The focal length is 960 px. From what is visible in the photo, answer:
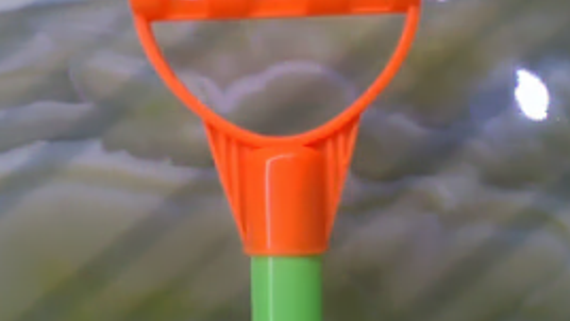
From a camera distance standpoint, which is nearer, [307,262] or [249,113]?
[307,262]

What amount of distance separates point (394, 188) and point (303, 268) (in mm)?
182

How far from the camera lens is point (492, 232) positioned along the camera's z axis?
1.081 feet

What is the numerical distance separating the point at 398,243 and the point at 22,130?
0.436ft

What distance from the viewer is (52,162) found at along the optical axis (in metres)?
0.326

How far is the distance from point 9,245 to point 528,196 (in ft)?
0.582

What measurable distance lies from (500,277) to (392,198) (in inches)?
1.82

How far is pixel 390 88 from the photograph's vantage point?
333 millimetres

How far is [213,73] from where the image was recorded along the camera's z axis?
33.1 centimetres

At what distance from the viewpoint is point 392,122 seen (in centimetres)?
33.2

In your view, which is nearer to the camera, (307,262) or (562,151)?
(307,262)

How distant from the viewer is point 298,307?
15.0 cm

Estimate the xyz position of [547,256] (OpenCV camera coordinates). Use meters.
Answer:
(0.091, 0.033, 0.329)

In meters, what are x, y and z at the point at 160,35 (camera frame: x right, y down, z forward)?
(-0.042, -0.043, 0.331)

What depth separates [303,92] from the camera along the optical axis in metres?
0.331

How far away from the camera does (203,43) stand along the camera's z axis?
1.087ft

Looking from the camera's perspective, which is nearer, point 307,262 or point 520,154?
point 307,262

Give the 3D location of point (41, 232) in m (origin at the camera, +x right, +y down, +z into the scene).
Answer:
(-0.082, 0.024, 0.323)

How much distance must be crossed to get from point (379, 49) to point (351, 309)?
9.0 cm

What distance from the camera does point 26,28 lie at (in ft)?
1.080

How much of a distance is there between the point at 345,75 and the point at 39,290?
12.7 cm
